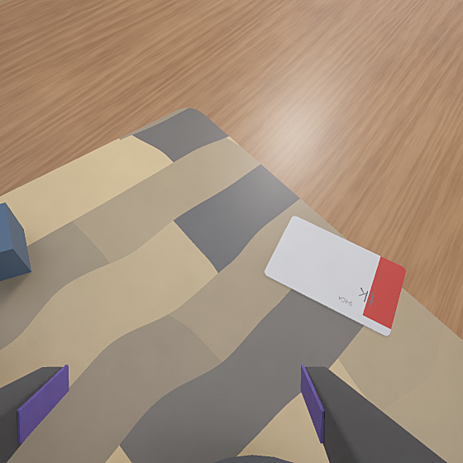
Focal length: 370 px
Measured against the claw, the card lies right.
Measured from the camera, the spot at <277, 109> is 329mm away.
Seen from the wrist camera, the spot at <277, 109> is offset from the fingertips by 55mm to the right.
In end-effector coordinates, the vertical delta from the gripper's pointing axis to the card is 7mm up.
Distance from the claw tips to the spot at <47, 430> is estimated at 116mm.
